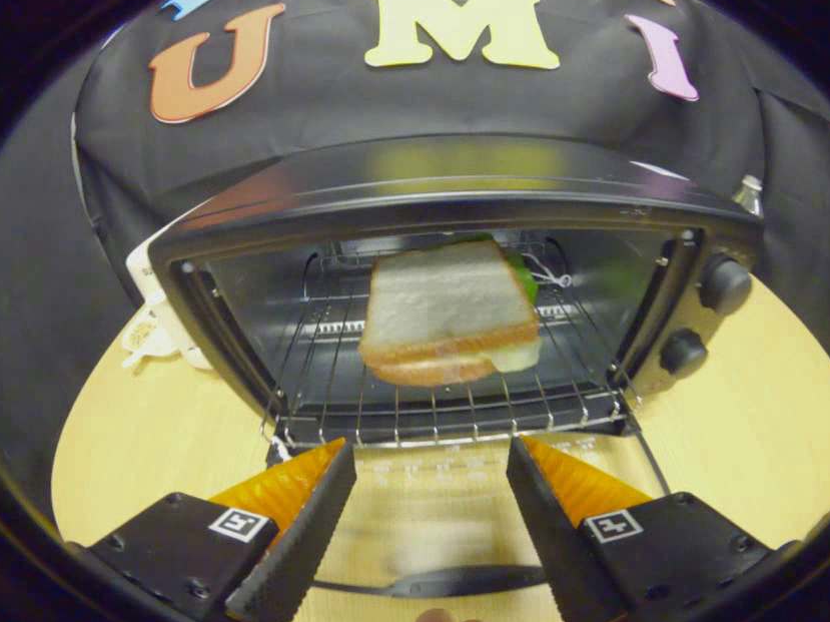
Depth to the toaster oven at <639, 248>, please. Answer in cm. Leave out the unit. 15.8
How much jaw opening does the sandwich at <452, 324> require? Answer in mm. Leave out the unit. 98
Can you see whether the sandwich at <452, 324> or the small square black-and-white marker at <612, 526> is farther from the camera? sandwich
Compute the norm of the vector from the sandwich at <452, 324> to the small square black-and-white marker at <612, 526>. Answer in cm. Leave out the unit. 13.5
